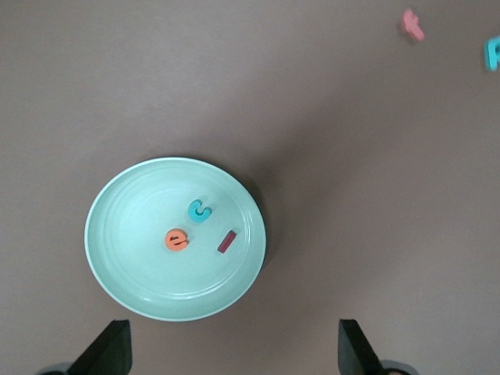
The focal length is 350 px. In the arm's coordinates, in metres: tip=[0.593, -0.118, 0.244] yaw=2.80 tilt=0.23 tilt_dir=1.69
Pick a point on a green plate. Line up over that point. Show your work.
Green plate: pixel (161, 283)
Where the gripper would land: (225, 188)
Error right in the image: about -0.082 m
Error up in the image: about -0.113 m
Image right, in the arm's axes = (cos(yaw), sin(yaw)) = (cos(2.80), sin(2.80)) = (-0.942, 0.335)
Image up, in the arm's axes = (-sin(yaw), cos(yaw)) = (-0.335, -0.942)
Move = error right * image right + error up * image up = -0.082 * (-0.942, 0.335) + (-0.113) * (-0.335, -0.942) = (0.115, 0.079) m
Target = tip + move = (0.593, -0.118) + (0.115, 0.079) = (0.708, -0.039) m
Length of the move = sqrt(0.115^2 + 0.079^2) = 0.140 m
Lined up before the move (within 0.02 m)? 0.140 >= 0.02, so no
